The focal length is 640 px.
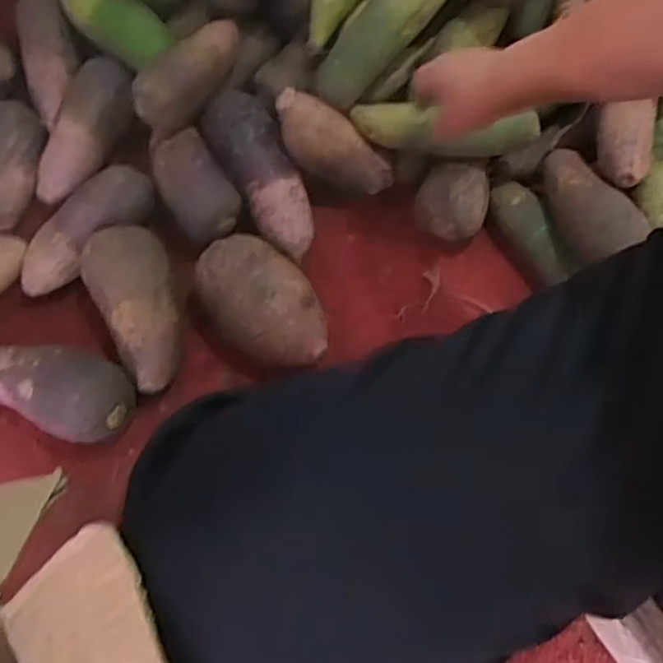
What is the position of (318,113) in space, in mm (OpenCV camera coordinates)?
(-13, -226, 668)

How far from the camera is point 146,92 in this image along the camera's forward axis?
649 mm

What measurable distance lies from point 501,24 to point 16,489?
653 mm

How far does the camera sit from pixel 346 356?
2.251 ft

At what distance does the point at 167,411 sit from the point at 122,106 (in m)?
0.351

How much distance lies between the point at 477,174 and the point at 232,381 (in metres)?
0.339

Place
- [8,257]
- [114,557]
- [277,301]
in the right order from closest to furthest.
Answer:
[114,557] < [277,301] < [8,257]

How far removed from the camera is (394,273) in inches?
28.61

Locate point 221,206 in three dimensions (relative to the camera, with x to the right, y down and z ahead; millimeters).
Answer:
(-117, -133, 686)

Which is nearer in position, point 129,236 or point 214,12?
point 129,236

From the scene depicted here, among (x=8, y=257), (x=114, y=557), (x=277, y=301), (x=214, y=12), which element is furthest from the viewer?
(x=214, y=12)

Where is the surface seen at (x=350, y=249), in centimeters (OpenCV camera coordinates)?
(2.2, -9.4, 73.7)

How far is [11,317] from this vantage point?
69.9cm

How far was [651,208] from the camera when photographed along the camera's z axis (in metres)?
0.634

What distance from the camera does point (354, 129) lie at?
26.88 inches

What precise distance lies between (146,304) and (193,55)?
0.269 m

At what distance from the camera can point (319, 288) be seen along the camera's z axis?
2.371 ft

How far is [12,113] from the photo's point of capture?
2.367 feet

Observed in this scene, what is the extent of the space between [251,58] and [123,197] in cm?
21.1

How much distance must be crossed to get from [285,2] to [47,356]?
0.490 metres

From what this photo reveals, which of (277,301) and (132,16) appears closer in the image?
(277,301)

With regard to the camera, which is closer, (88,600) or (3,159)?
(88,600)

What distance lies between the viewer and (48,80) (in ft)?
2.458
